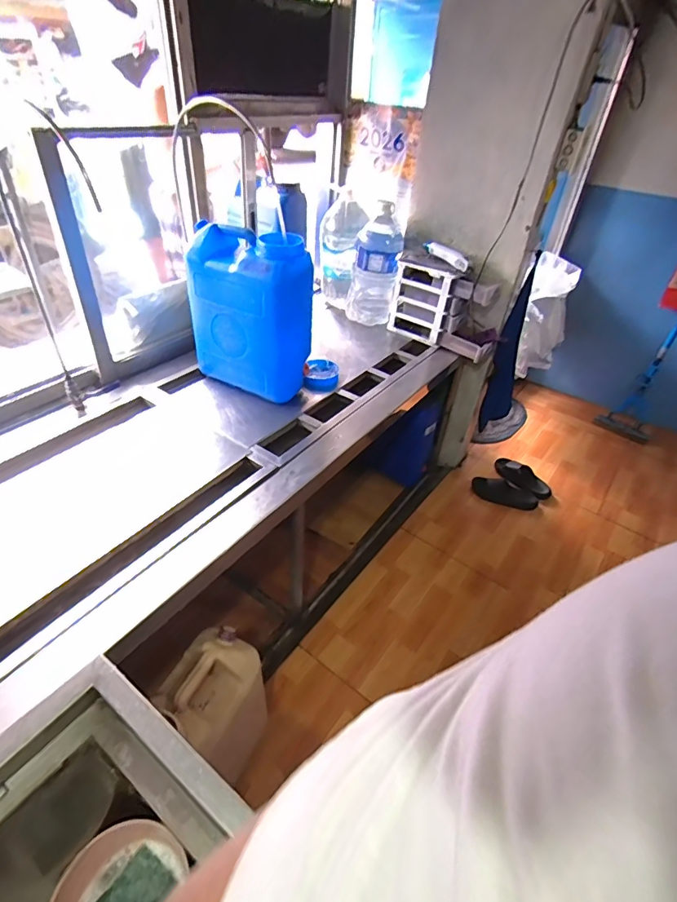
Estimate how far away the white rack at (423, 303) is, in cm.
159.5
